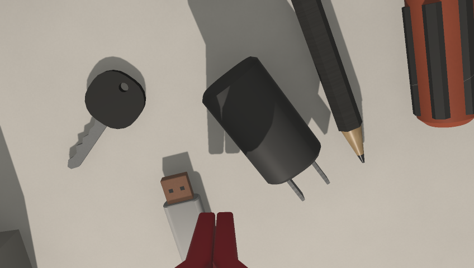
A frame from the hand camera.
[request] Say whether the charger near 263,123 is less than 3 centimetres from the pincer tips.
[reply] Nope
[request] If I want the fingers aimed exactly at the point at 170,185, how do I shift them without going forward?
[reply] 2.1 centimetres to the left and 1.4 centimetres up to line up with the point at 170,185.
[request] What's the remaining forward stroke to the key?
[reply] Something like 2.3 centimetres.
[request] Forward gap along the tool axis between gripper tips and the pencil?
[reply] The pencil: 1.8 centimetres.
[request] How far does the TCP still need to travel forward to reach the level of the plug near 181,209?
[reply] I'd say 1.8 centimetres.
